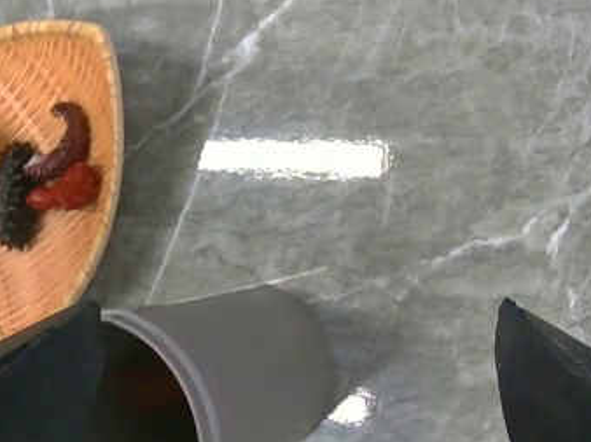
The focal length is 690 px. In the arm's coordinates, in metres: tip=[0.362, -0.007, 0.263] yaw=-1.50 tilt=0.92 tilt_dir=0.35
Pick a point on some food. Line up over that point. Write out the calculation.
Food: at (13, 219)
Going straight down, the gripper lands at: (469, 263)
Gap right in the picture: about -0.298 m
Gap up in the picture: about 0.027 m
Picture right, in the arm's axes = (cos(yaw), sin(yaw)) = (cos(-1.50), sin(-1.50)) = (0.071, -0.997)
Picture up, in the arm's axes = (-sin(yaw), cos(yaw)) = (0.997, 0.071)
Move = gap right * picture right + gap up * picture up = -0.298 * (0.071, -0.997) + 0.027 * (0.997, 0.071) = (0.006, 0.299) m
New position = tip + move = (0.362, -0.007) + (0.006, 0.299) = (0.368, 0.292) m
Length of the move = sqrt(0.006^2 + 0.299^2) = 0.299 m
Lined up before the move (within 0.02 m)? 0.299 >= 0.02, so no
